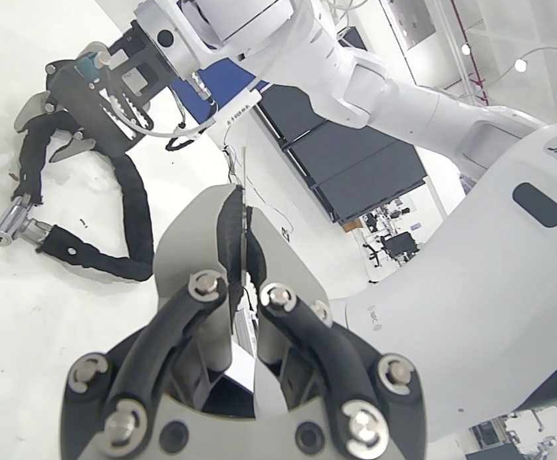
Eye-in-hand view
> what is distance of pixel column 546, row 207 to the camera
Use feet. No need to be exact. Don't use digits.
One foot
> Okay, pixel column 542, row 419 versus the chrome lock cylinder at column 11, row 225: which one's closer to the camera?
The chrome lock cylinder at column 11, row 225
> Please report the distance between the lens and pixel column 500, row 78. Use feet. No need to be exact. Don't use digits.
Nineteen feet
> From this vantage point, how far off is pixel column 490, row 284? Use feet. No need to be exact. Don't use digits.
One foot
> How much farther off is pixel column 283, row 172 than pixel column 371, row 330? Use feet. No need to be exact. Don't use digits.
Twelve feet
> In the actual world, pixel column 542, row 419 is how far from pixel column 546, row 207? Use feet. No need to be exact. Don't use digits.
Nineteen feet
